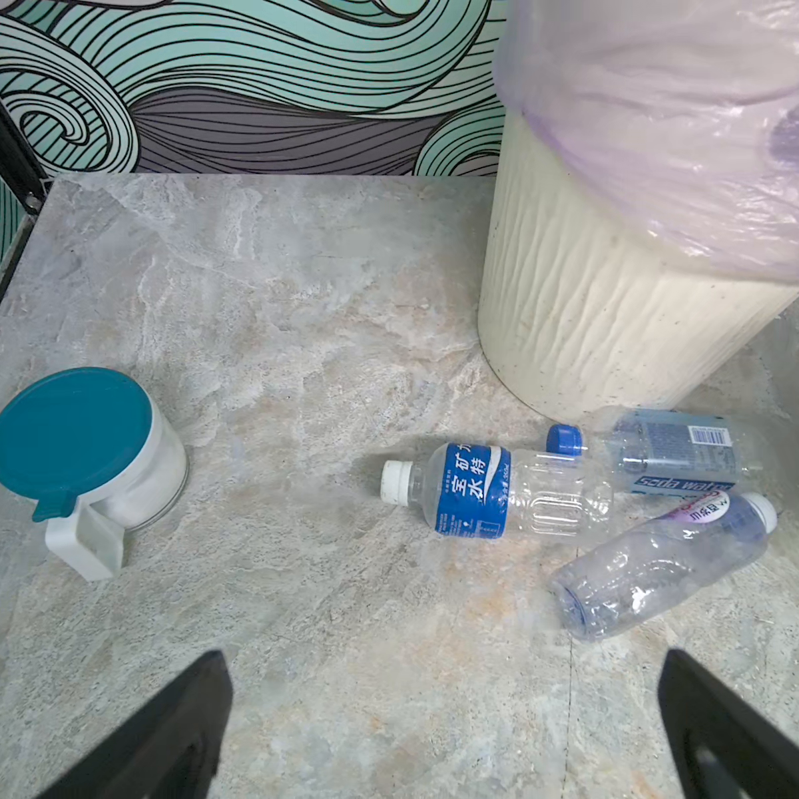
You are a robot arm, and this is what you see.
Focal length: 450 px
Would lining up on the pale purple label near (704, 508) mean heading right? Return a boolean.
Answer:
True
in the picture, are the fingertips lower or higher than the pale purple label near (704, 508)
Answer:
Lower
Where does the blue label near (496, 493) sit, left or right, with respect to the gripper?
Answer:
Right
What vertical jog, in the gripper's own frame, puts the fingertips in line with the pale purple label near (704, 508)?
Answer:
11.6 centimetres down
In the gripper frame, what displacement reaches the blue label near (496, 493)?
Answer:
3.7 centimetres right, 9.2 centimetres down, 18.3 centimetres forward
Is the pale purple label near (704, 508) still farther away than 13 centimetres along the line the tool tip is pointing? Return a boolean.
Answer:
True
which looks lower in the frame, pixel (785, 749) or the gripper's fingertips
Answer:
Pixel (785, 749)
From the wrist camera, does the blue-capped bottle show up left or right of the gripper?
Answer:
Right
